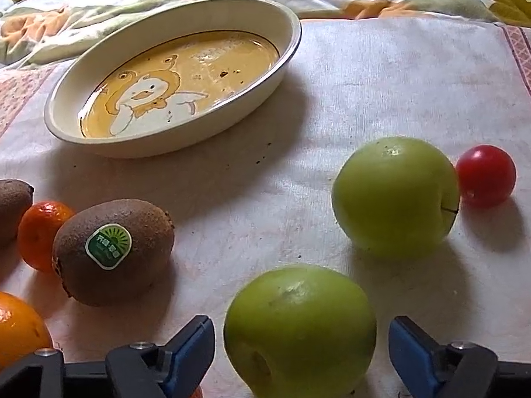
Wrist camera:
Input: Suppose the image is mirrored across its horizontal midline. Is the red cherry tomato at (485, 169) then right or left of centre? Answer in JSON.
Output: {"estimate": "right"}
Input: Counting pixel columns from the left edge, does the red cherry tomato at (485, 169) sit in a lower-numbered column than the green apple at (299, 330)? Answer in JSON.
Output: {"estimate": "no"}
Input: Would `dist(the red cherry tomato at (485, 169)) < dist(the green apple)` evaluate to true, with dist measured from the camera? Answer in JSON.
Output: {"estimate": "no"}
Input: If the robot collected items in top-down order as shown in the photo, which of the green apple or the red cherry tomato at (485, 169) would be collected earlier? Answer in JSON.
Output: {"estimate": "the red cherry tomato"}
